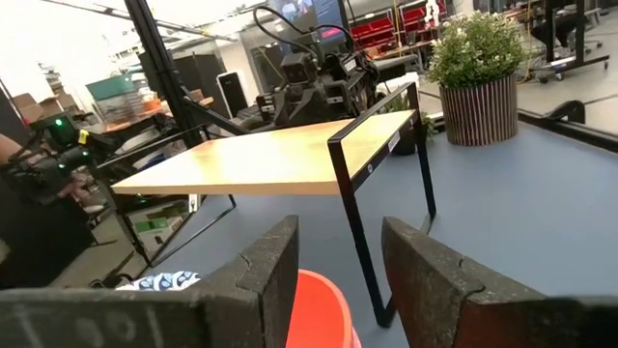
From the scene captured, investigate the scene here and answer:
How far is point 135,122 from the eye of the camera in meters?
2.183

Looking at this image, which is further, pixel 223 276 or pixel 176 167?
pixel 176 167

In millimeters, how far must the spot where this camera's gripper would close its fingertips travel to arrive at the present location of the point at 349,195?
134

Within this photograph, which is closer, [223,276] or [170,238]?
[223,276]

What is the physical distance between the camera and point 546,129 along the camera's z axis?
595 mm

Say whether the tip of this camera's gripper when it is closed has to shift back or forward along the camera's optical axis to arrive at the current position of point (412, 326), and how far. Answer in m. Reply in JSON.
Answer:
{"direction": "back", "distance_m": 0.030}

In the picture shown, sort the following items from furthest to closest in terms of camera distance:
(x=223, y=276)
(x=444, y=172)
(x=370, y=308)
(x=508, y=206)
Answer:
(x=444, y=172) > (x=508, y=206) > (x=370, y=308) > (x=223, y=276)

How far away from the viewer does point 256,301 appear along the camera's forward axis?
0.053 m

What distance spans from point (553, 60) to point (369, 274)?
5060mm

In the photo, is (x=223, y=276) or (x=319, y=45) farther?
(x=319, y=45)

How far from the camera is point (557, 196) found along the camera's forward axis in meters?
0.394

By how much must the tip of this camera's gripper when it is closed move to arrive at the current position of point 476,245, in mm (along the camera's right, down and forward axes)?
(175, 60, 244)

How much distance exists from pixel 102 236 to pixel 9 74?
6.164 ft

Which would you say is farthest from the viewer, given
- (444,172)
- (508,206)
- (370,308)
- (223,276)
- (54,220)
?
(54,220)

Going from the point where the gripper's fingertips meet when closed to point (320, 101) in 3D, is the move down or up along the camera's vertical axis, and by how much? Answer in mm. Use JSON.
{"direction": "up", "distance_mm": 154}

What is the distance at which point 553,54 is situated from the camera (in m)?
3.931

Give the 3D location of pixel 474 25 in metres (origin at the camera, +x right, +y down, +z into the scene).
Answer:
(0.301, -0.280, 0.578)

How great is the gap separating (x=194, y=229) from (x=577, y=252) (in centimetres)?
57.7

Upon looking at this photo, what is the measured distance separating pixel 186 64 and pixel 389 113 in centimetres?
354.4

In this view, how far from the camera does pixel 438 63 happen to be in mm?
629

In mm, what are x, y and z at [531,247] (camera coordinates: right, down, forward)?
(229, 75, 326)

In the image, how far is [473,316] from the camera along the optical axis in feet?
0.178

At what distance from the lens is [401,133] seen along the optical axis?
12.80 inches

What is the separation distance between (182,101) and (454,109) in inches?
23.35

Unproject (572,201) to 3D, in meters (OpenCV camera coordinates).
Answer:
(0.314, 0.031, 0.376)

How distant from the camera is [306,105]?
56.7cm

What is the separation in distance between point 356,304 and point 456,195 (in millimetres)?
243
